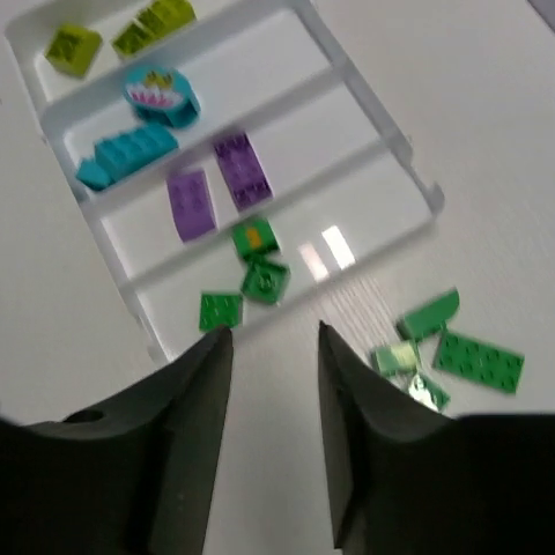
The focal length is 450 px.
**To end up at the white tray at column 272, row 78, should the small green studded plastic brick at column 482, row 363 be nudged left or right?**
Left

**If only the gripper can move, must it move right to line up with the teal-blue lego at column 91, row 174? Yes or no?**
No

**Vertically in the frame, which direction is the teal-blue lego at column 91, row 174 from the white tray at column 272, row 78: down or up?**
Down

**To head to the teal-blue lego at column 91, row 174, should the small green studded plastic brick at column 482, row 363 move down or up in the image?**
Up

**Moving 5.4 centimeters along the pointing direction, do the gripper's fingertips undershoot the small green studded plastic brick at column 482, row 363? Yes or no?**
Yes

